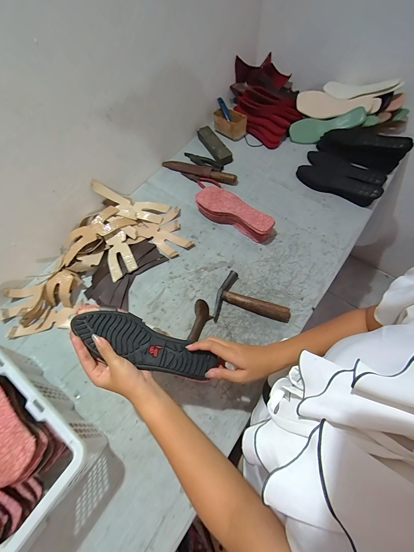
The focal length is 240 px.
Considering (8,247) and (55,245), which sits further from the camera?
(55,245)

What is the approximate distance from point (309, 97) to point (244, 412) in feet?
3.283

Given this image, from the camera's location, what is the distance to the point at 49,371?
56.7cm

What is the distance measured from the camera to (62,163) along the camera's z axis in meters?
0.594

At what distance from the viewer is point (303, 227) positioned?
27.83 inches

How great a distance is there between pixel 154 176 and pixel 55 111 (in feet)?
1.171

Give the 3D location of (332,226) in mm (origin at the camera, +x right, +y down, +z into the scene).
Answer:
(377, -148, 706)

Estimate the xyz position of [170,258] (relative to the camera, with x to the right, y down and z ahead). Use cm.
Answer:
(-10.6, -5.2, 68.6)

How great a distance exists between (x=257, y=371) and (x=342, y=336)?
0.499 feet

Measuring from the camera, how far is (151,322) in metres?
0.610

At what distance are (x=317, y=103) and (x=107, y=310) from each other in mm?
970

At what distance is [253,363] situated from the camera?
1.197ft

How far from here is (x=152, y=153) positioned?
82.6 centimetres

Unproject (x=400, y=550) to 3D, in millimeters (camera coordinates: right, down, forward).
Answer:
(115, 163, 140)

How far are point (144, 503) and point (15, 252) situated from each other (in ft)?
2.155

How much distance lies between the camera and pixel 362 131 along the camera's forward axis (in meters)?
0.782

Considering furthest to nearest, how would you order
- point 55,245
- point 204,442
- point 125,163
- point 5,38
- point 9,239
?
point 125,163 > point 55,245 > point 9,239 > point 5,38 > point 204,442

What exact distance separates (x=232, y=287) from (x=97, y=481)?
49.7 centimetres

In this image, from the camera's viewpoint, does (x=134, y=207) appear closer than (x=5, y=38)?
No

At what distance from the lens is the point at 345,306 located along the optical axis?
1383mm

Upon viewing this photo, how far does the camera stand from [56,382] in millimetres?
552

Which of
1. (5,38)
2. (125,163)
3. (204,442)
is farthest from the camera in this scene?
(125,163)

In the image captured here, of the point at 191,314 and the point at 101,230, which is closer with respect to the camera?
the point at 191,314
